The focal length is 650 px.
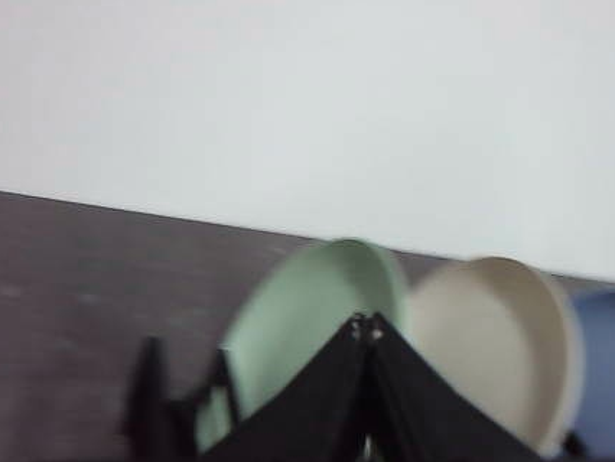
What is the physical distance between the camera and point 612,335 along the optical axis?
57.2cm

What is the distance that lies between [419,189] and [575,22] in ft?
0.961

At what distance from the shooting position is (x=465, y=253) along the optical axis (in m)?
0.962

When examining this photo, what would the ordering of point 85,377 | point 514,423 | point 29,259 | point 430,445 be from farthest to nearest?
point 29,259, point 85,377, point 514,423, point 430,445

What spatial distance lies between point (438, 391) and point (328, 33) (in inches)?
27.05

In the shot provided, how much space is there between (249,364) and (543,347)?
21.6 centimetres

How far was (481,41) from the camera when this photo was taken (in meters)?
0.784

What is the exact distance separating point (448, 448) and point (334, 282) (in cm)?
40.6

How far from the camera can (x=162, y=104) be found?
74.0 centimetres

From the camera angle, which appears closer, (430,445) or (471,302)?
(430,445)

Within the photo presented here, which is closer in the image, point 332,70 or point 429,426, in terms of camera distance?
point 429,426

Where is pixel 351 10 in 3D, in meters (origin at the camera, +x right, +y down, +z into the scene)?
(0.049, -0.248, 0.728)

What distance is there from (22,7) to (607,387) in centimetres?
64.8

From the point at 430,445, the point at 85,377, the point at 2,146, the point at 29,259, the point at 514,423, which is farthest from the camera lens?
the point at 2,146

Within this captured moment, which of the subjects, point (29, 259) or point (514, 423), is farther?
point (29, 259)

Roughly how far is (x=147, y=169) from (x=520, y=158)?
49.6cm

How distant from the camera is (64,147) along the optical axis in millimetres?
743

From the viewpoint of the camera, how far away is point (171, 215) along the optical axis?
0.817m

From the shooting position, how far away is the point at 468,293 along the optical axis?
54.1 cm

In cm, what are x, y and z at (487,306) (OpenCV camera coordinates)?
(14.6, 6.2, 52.7)

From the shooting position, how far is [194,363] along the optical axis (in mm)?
582

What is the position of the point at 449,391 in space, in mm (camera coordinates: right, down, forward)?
(21, 24, 96)

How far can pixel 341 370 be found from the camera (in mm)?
104
